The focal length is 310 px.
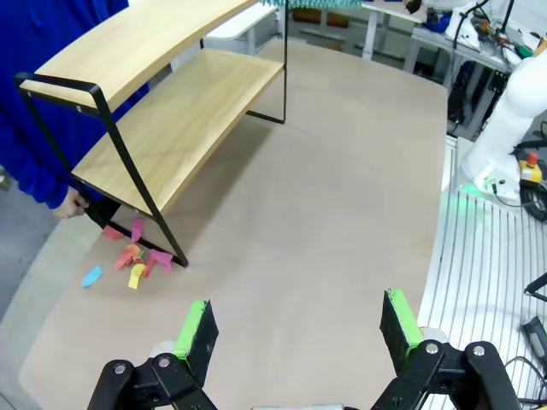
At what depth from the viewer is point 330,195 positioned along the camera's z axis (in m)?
0.605

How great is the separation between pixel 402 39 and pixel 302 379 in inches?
143.12

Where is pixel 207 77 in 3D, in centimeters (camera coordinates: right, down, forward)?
(-13.5, -25.9, 55.9)

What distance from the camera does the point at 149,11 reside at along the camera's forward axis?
0.362 m

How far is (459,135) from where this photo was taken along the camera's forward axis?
1876 mm

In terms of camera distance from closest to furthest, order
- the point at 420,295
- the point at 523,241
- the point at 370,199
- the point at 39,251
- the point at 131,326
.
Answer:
the point at 131,326, the point at 420,295, the point at 370,199, the point at 523,241, the point at 39,251

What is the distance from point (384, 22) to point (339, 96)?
8.808 ft

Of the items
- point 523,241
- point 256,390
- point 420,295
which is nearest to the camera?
point 256,390

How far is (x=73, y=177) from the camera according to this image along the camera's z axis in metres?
0.431

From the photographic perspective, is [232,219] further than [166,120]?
Yes

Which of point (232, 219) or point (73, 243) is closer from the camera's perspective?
point (232, 219)

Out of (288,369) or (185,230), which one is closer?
(288,369)

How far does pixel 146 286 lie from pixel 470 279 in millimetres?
717

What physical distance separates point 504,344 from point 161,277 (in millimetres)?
770

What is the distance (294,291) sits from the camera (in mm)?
497

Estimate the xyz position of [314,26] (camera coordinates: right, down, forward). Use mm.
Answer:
(430, -2061, 3041)

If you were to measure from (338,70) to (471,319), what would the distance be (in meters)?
0.772

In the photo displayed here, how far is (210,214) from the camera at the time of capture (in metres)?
0.578

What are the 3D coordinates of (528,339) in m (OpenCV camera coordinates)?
(0.630, 0.324, 0.538)

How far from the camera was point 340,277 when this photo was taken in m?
0.511

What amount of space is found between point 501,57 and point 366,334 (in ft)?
6.697

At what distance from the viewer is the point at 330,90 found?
0.800 metres

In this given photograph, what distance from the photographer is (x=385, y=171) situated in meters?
0.641
